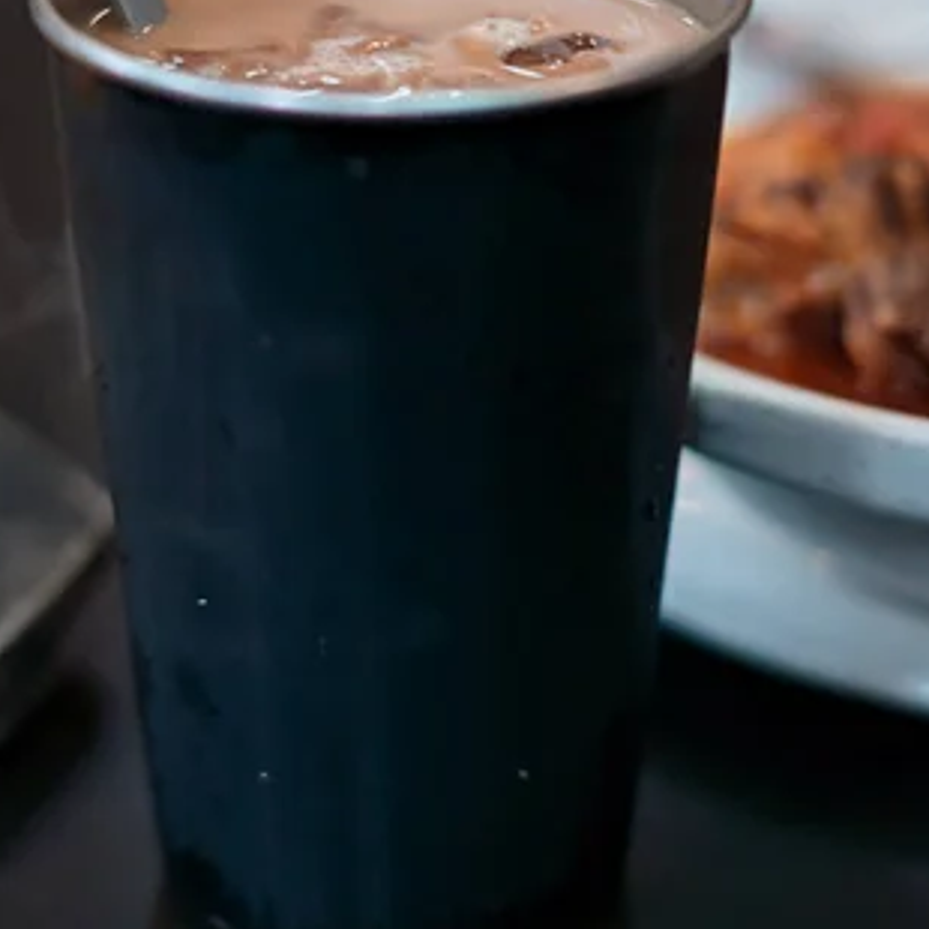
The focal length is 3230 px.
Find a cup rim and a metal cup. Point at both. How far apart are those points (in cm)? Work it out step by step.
Cup rim: at (358, 103), depth ≈ 37.3 cm
Metal cup: at (394, 424), depth ≈ 39.2 cm
Offset in the image plane ≈ 3.9 cm
Depth offset = 39.2 - 37.3 = 1.9 cm
Distance = √(offset in the image plane² + depth offset²) = √(3.9² + 1.9²) = 4.3 cm
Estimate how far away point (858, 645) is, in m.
0.475
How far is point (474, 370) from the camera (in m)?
0.392
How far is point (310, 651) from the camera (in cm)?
40.5
